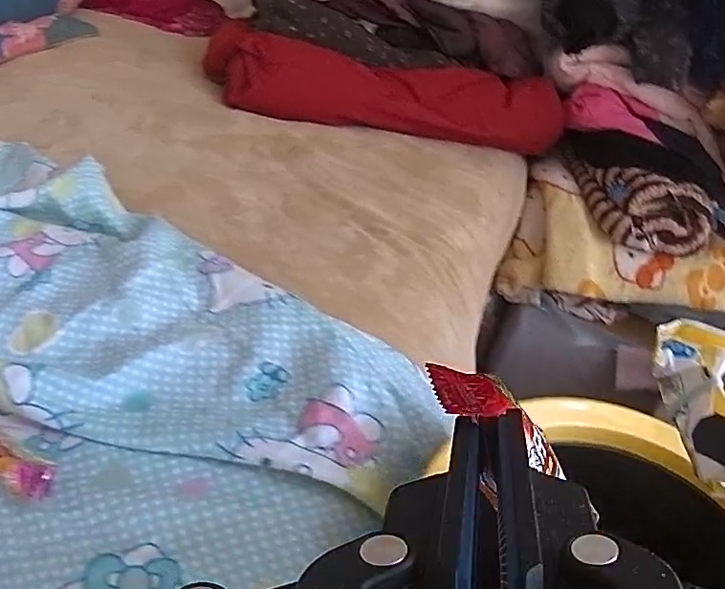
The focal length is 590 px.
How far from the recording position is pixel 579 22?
751 millimetres

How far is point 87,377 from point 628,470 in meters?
0.341

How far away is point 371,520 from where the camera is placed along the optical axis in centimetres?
28.9

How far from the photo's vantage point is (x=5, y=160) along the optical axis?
1.685 feet

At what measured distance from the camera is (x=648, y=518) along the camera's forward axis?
351 mm

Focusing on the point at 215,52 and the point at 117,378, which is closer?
the point at 117,378

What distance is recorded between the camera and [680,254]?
780 millimetres

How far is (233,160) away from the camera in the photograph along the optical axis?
0.630 metres

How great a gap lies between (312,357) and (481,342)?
0.612m

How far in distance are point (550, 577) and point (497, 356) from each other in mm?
834

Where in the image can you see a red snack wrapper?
[472, 392]

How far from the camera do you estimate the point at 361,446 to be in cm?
31.1

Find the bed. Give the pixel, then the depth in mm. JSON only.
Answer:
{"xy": [310, 194], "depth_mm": 594}

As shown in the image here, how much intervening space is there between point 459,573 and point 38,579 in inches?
9.22

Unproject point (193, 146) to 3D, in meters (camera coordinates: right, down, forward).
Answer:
(-0.194, -0.163, 0.632)

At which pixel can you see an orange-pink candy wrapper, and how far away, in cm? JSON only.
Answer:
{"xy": [4, 459], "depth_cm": 24.3}

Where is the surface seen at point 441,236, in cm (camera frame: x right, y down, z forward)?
(7.7, -5.7, 57.7)

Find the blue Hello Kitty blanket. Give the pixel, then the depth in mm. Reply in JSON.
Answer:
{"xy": [119, 357], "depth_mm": 328}

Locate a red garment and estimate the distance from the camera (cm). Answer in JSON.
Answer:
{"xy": [386, 89], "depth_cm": 77.4}

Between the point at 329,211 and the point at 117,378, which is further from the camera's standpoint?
the point at 329,211

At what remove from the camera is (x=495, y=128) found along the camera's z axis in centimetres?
80.4

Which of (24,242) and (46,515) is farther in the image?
(24,242)
